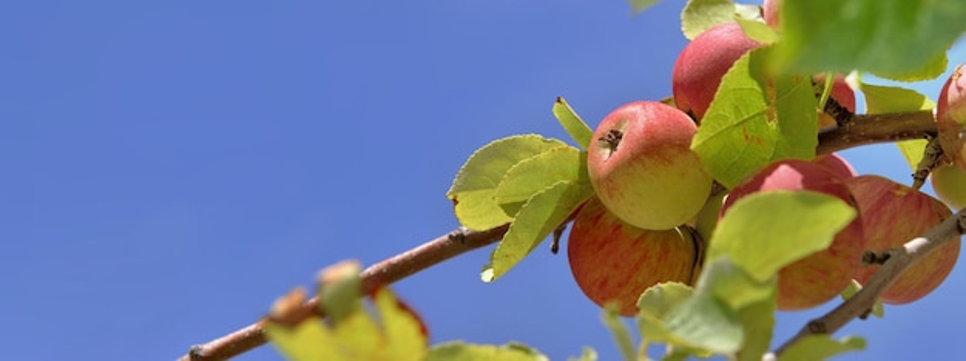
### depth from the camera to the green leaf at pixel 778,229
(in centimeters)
Maybe 65 cm.

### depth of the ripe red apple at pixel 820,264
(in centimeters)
Maybe 84 cm.

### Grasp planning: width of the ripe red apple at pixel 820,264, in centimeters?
About 7 cm across.

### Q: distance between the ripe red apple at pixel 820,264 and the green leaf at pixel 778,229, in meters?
Around 0.19 m, point to point.

